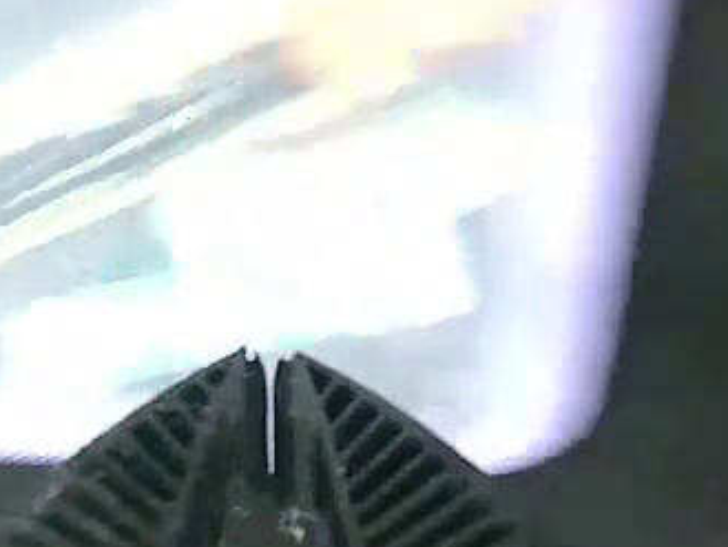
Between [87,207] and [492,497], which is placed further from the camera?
[87,207]

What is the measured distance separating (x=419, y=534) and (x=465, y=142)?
105mm

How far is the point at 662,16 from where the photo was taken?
18.0 centimetres

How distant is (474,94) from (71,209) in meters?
0.082

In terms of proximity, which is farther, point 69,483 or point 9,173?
point 9,173

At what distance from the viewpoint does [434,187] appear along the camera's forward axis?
19.4cm

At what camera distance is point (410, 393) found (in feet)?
0.706

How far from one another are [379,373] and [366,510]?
108 mm

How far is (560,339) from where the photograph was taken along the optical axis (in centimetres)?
20.9

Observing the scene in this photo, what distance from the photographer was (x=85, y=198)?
19.7 centimetres

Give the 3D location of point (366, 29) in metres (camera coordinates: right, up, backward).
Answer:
(0.000, 0.044, -0.181)

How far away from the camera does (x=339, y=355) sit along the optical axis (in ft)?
0.693

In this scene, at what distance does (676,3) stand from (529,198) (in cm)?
4.4

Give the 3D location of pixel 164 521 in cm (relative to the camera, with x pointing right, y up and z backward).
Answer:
(-2.0, -2.5, -10.1)

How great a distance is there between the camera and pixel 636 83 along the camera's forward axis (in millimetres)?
185

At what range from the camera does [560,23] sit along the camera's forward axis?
0.593 feet
